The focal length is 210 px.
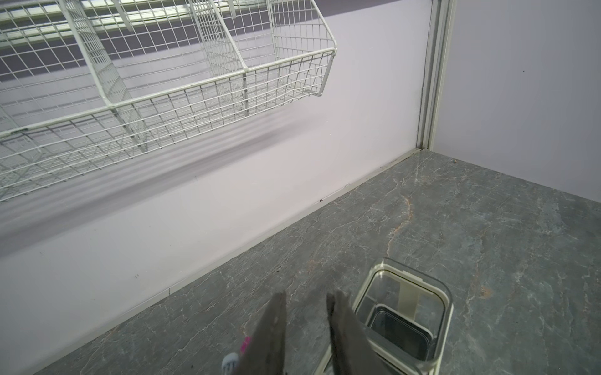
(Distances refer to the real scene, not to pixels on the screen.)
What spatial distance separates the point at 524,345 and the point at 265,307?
0.327 meters

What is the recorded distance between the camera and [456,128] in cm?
57.5

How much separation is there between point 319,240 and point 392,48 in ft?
1.465

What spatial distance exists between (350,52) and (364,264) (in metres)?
0.397

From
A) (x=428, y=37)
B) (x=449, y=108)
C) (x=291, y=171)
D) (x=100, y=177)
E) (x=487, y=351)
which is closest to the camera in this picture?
(x=487, y=351)

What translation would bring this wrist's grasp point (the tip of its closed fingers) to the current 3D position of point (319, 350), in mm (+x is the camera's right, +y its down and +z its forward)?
(21, 151, 179)

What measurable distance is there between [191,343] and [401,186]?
0.498 metres

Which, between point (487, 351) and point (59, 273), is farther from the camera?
point (59, 273)

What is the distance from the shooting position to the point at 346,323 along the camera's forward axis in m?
0.073

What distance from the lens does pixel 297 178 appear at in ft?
1.595

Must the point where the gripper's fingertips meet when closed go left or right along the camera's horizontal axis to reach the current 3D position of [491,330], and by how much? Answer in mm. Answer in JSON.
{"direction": "right", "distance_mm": 232}

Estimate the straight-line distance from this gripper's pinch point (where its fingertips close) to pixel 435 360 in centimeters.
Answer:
15.4

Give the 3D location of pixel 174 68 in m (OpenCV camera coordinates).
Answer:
(-0.184, -0.156, 0.301)

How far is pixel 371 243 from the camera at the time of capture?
394mm

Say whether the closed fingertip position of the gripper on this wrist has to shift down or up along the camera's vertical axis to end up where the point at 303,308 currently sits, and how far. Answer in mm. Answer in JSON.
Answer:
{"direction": "down", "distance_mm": 125}

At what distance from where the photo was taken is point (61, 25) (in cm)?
21.8

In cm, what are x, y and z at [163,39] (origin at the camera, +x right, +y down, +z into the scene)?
(-18.3, -17.9, 27.5)

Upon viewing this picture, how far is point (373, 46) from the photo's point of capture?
1.532ft

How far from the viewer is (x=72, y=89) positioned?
0.260m

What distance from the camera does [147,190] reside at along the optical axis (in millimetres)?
345

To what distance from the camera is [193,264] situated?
0.423 m

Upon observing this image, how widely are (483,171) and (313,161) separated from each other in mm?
404

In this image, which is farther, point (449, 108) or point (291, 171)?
point (449, 108)

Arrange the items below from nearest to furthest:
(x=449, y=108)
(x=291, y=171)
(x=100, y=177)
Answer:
(x=100, y=177)
(x=291, y=171)
(x=449, y=108)

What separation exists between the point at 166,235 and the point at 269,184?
208mm

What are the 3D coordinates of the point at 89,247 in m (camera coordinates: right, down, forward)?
(-0.334, 0.092, 0.330)

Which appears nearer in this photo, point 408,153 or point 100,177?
point 100,177
